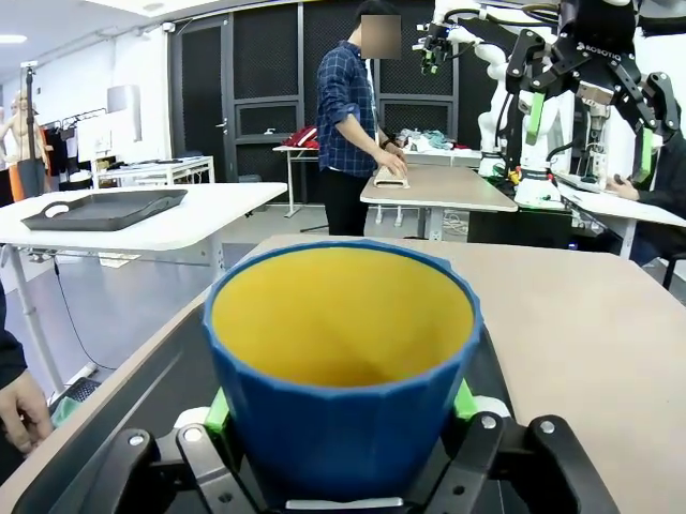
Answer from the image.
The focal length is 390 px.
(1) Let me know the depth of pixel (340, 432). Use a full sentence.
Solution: In this image, the depth of pixel (340, 432) is roughly 0.08 meters.
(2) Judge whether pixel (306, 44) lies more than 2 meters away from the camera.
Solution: Yep
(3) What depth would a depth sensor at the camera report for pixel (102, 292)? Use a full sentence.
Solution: Measured from the camera, pixel (102, 292) is 2.32 meters away.
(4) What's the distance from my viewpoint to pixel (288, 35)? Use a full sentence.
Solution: In camera coordinates, pixel (288, 35) has a depth of 4.08 meters.
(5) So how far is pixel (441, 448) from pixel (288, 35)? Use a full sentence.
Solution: Measured in 3D, the distance from pixel (441, 448) to pixel (288, 35) is 4.87 meters.
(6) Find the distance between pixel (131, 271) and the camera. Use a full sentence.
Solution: The estimated depth of pixel (131, 271) from the camera is 2.69 meters.
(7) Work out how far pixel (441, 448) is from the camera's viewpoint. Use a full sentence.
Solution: The scene depth at pixel (441, 448) is 0.20 meters.
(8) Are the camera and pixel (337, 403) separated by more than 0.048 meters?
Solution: Yep
